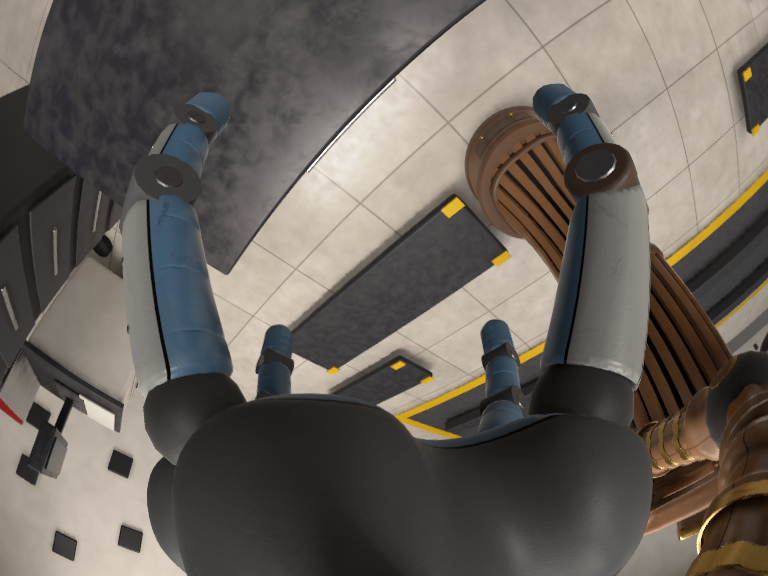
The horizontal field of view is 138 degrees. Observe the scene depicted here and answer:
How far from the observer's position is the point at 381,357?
8.306 feet

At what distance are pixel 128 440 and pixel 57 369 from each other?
86.74 inches

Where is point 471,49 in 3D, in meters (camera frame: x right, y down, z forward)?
(0.373, -1.018, 1.061)

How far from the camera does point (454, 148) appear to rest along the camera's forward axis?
1393mm

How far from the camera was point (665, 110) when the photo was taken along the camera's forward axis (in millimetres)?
1096

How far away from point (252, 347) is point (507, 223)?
212.9 centimetres

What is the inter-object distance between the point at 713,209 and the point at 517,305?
1900 millimetres

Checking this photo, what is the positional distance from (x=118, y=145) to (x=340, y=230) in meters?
1.282

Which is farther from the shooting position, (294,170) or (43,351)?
(43,351)

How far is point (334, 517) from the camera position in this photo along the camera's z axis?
2.5cm

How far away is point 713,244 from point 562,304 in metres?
3.262

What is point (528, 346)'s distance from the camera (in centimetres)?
249.4

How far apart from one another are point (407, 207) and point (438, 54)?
78.8 centimetres

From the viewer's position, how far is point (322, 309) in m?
1.937

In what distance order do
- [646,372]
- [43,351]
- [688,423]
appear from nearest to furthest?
[688,423], [646,372], [43,351]

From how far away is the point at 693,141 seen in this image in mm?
1174

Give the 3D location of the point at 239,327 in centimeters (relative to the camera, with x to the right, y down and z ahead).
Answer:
(-111.3, 30.4, 227.4)

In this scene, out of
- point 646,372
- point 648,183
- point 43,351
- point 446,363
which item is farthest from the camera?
point 446,363

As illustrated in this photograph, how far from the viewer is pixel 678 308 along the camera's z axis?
1.939 ft

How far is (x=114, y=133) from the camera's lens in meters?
0.454

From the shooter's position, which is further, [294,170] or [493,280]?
[493,280]

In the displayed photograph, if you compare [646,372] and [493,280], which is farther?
[493,280]

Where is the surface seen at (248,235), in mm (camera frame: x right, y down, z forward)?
(-301, -117, 660)
